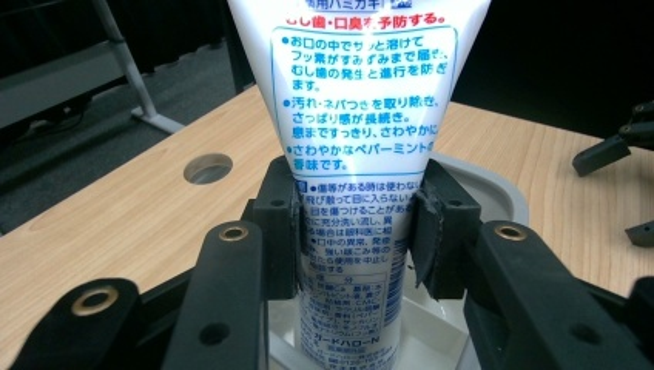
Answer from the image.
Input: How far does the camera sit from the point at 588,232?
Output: About 10.4 inches.
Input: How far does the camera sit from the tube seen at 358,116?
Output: About 3.2 inches.
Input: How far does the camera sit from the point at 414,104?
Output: About 3.2 inches.
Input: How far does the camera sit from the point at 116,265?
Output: About 10.1 inches.
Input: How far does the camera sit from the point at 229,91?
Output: About 69.4 inches.
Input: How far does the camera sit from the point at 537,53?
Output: About 19.0 inches.
